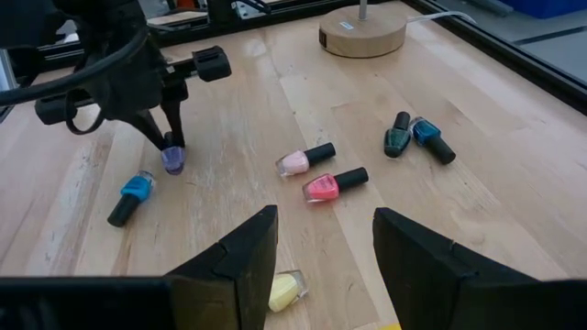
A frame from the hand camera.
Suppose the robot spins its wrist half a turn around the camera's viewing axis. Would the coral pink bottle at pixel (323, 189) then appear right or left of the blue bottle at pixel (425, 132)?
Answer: right
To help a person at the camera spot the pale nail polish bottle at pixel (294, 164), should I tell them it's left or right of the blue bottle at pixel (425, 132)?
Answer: left
